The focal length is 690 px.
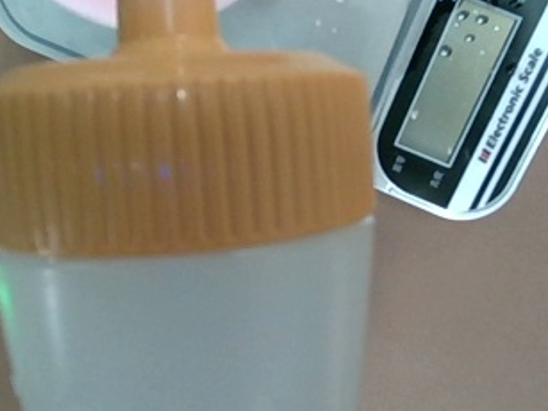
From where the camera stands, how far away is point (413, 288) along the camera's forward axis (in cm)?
28.1

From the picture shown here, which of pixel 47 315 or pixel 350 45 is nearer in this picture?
pixel 47 315

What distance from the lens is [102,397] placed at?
7.3 centimetres

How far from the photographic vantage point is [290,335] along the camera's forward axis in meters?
0.074

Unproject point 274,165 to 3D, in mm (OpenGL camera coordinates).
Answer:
(0, 4, -69)

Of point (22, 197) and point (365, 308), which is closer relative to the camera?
point (22, 197)

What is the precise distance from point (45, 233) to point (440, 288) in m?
0.229

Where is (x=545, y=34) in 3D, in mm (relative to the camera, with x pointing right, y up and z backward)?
(87, 55, -222)

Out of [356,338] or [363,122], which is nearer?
[363,122]

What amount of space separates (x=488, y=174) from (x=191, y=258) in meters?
0.191

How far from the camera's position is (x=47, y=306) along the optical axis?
0.238ft

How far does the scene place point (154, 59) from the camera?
7.0 centimetres

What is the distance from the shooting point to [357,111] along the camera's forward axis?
0.079m

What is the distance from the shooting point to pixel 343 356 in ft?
0.968

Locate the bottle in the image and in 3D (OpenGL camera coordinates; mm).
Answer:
(190, 401), at (-9, -21, -72)

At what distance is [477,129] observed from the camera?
23.6cm

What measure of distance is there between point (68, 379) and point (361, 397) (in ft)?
0.802

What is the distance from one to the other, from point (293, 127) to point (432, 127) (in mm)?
178
